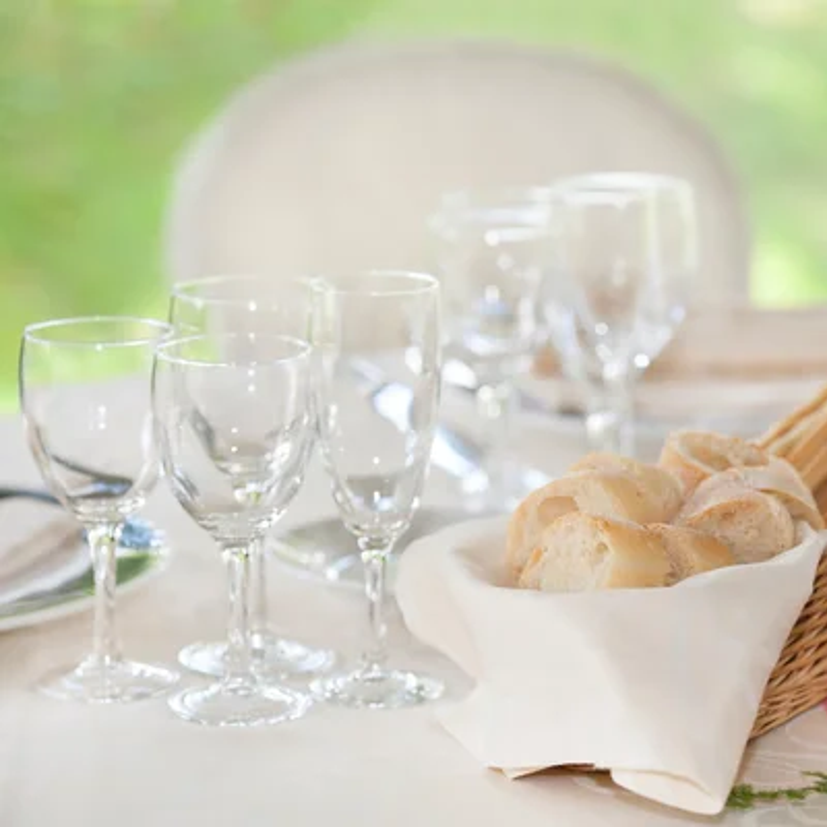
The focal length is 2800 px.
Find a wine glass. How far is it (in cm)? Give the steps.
Pixel: (377, 445)
Endpoints: (377, 706), (381, 271)
Apparent size = sqrt((381 - 377)^2 + (706 - 271)^2) = 435 px
Physical size: about 18.6 cm
Distance from the camera = focal length * physical size / apparent size = 2800 * 18.6 / 435 = 119.7 cm
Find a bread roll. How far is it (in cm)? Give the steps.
Pixel: (577, 499)
Endpoints: (509, 530), (654, 495)
Apparent size = sqrt((654 - 509)^2 + (530 - 495)^2) = 149 px
Physical size: about 6.2 cm
Distance from the camera = focal length * physical size / apparent size = 2800 * 6.2 / 149 = 116.5 cm
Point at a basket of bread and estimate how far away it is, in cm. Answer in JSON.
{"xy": [763, 550], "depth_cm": 116.5}
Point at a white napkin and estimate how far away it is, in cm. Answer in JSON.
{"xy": [668, 644], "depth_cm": 110.0}
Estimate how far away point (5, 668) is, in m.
1.234
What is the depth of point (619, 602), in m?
1.092
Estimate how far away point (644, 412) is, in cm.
160.7
